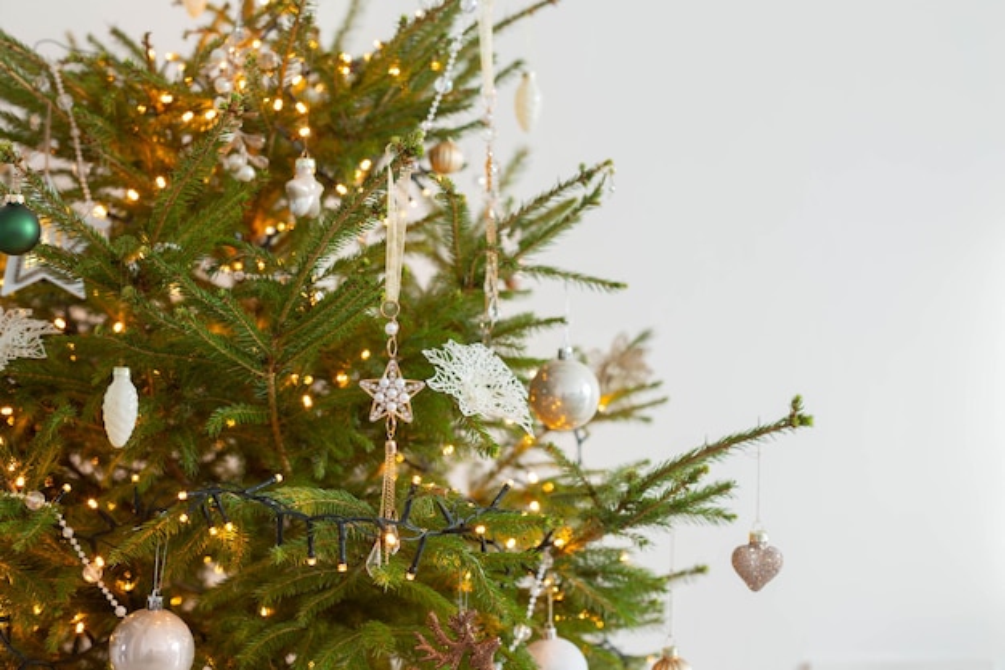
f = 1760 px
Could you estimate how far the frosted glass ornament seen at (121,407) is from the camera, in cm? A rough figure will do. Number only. 143
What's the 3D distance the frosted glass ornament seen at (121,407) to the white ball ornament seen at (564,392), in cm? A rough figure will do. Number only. 41
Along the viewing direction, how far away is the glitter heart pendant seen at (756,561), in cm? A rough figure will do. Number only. 171
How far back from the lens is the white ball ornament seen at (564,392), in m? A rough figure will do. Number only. 1.61
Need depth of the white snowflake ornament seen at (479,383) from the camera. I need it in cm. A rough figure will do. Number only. 155
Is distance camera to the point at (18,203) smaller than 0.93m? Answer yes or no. No
